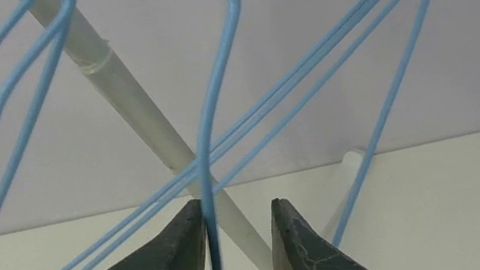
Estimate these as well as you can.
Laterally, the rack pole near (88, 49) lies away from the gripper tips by 0.08 meters to the left.
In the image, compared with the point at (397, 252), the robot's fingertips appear higher.
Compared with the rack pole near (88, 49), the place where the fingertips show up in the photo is lower.
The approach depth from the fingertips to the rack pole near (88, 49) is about 0.12 meters.
